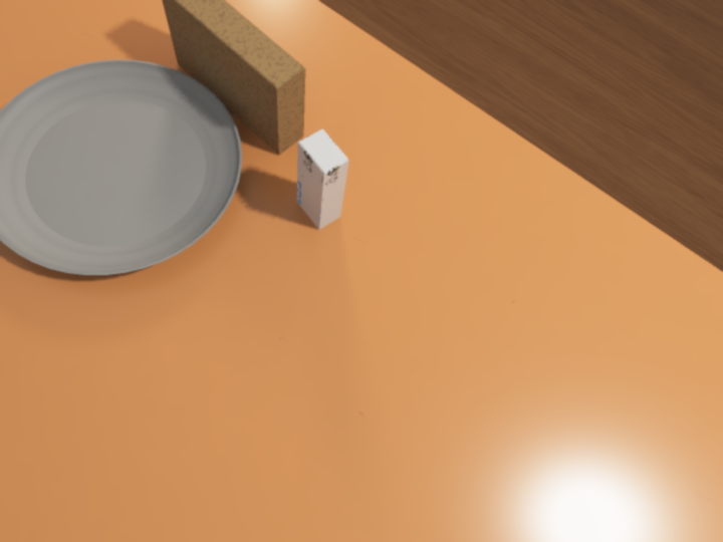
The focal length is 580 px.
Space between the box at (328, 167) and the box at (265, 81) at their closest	1.6 inches
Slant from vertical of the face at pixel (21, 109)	58 degrees
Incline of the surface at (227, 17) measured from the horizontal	0 degrees
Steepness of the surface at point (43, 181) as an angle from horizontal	0 degrees
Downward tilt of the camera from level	66 degrees
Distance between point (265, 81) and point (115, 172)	5.1 inches
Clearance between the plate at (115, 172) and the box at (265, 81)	0.2 inches
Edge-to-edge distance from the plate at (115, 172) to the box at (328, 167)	1.6 inches
